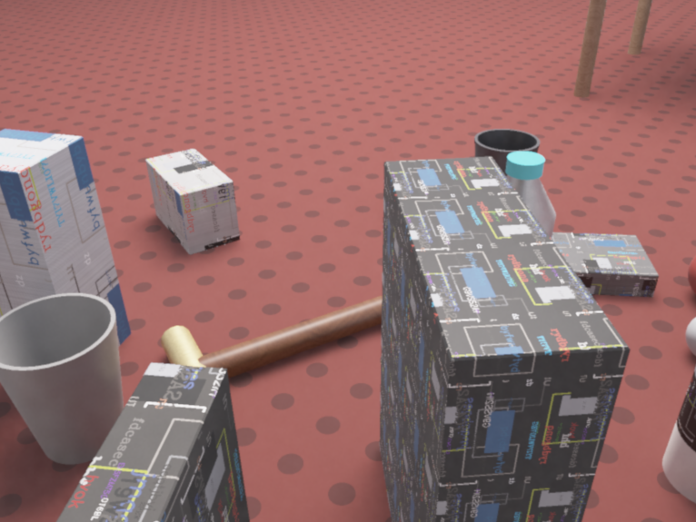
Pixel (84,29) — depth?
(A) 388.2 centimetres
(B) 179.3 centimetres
B
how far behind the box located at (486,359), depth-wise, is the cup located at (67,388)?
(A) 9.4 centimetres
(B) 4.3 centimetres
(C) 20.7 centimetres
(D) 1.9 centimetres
C
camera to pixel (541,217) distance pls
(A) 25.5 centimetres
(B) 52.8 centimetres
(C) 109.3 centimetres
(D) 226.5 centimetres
B
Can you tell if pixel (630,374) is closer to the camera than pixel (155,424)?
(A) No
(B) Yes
A
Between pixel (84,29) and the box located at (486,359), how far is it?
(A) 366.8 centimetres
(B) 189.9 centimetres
B
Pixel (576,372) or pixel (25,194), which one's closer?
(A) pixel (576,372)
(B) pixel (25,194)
A
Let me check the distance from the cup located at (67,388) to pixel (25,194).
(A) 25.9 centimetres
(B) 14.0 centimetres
B
